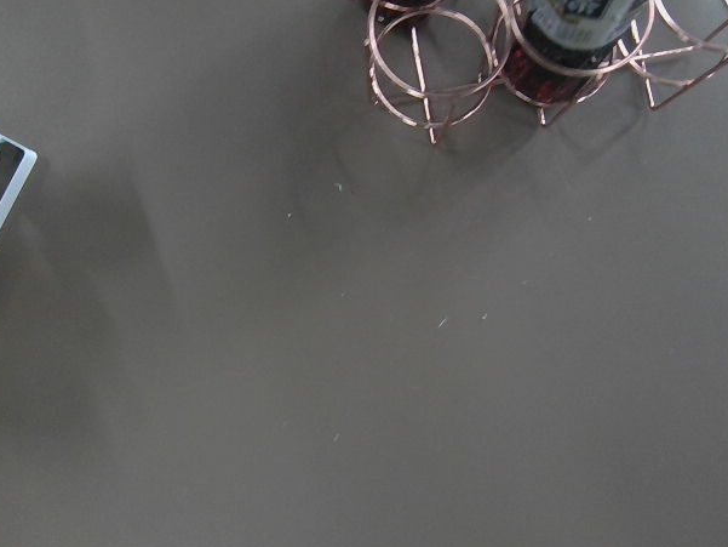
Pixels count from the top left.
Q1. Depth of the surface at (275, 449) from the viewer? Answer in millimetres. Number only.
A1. 440

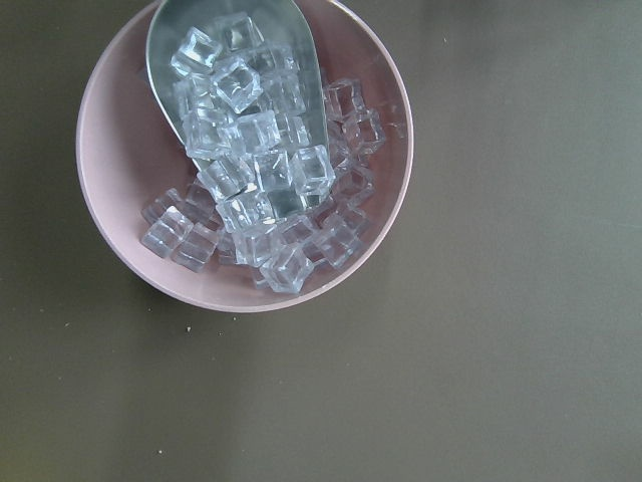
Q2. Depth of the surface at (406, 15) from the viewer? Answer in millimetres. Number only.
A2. 369

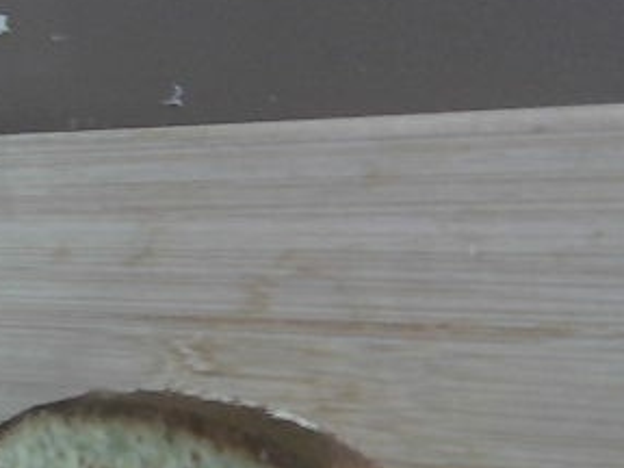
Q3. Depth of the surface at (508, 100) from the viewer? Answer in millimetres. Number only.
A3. 194

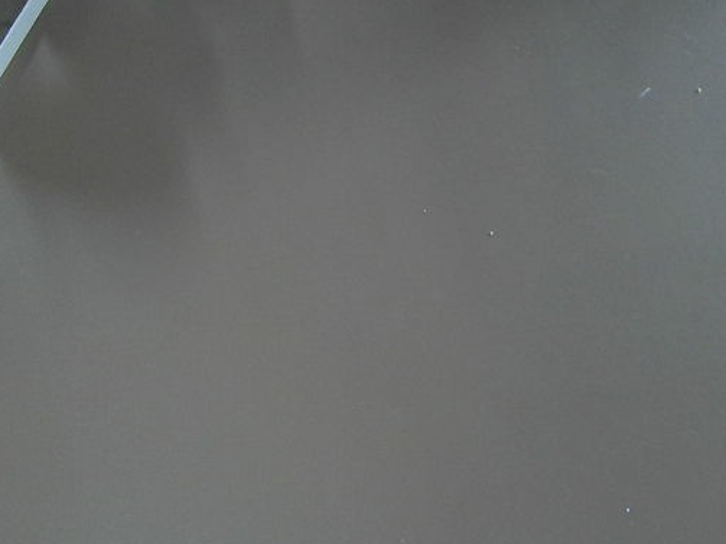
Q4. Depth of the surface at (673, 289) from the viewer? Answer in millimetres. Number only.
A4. 402

